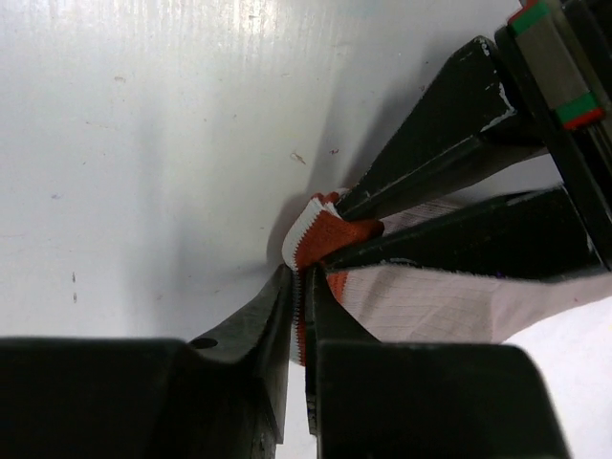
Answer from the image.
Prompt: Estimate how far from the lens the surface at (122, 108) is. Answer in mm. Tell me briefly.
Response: The distance between the lens and the surface at (122, 108) is 115 millimeters.

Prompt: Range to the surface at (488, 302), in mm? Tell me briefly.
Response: The surface at (488, 302) has a depth from the camera of 207 millimeters.

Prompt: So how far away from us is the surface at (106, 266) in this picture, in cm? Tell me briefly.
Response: The surface at (106, 266) has a depth from the camera of 13.0 centimeters.

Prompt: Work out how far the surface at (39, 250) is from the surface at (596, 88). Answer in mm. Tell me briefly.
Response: Straight-line distance, the surface at (39, 250) to the surface at (596, 88): 158 millimeters.

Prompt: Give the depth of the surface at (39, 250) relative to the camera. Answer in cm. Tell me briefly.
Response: Along the camera's viewing axis, the surface at (39, 250) is 12.1 centimeters out.

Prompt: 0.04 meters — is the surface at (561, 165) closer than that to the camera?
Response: no

